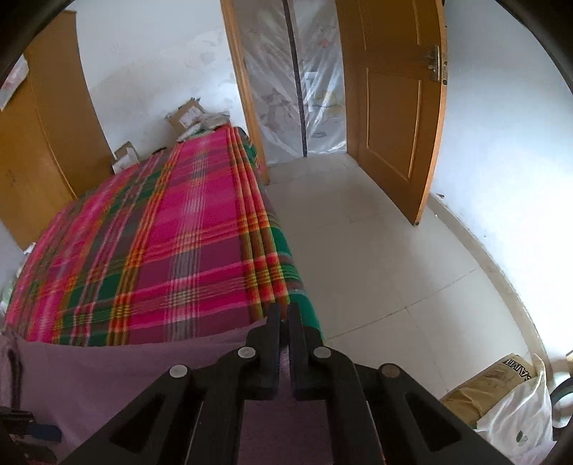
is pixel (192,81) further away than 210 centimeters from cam no
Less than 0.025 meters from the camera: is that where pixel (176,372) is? no
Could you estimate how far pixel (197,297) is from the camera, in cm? 16.7 centimeters
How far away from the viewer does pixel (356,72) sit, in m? 1.109 meters
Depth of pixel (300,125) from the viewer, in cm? 160.4 centimeters
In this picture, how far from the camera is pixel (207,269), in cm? 18.5 centimeters
